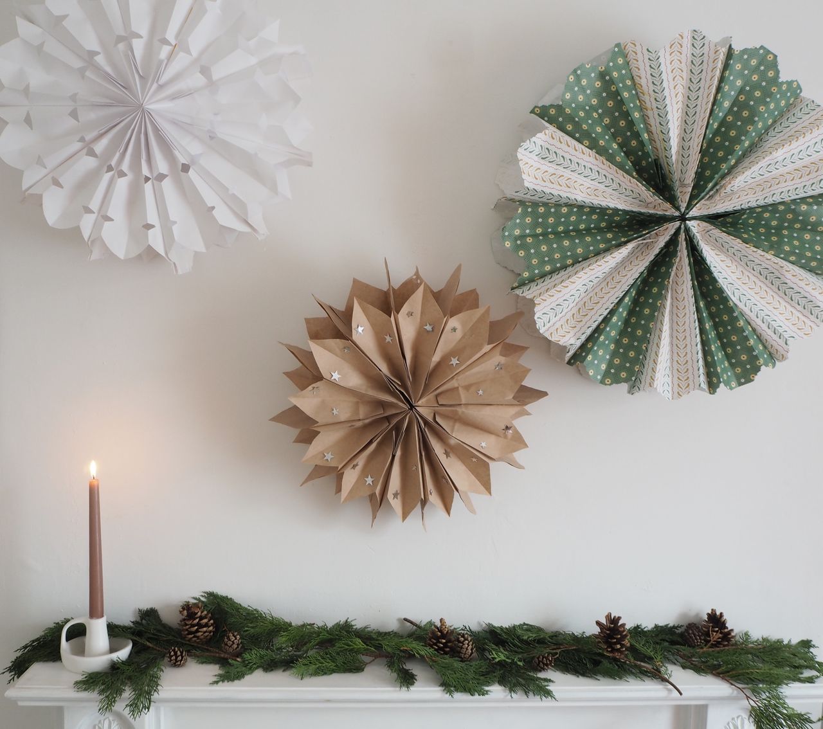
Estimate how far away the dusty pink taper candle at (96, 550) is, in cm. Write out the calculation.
Edges: (94, 461), (93, 619)
Real size ≈ 21.6 cm
Size in pixels = √((94 − 93)² + (619 − 461)²) = 158 px
Focal length ≈ 630 px
Distance = focal length × real size ÷ size in pixels = 630 × 21.6 ÷ 158 = 86.1 cm
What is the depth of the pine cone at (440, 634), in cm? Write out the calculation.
Edges: (442, 617), (442, 654)
Real size ≈ 5.4 cm
Size in pixels = 654 − 617 = 37 px
Distance = focal length × real size ÷ size in pixels = 630 × 5.4 ÷ 37 = 91.9 cm
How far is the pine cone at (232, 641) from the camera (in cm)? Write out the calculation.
Edges: (232, 630), (232, 654)
Real size ≈ 3.5 cm
Size in pixels = 654 − 630 = 24 px
Distance = focal length × real size ÷ size in pixels = 630 × 3.5 ÷ 24 = 91.9 cm
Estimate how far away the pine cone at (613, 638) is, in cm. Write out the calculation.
Edges: (611, 613), (611, 657)
Real size ≈ 6.3 cm
Size in pixels = 657 − 613 = 44 px
Distance = focal length × real size ÷ size in pixels = 630 × 6.3 ÷ 44 = 90.2 cm
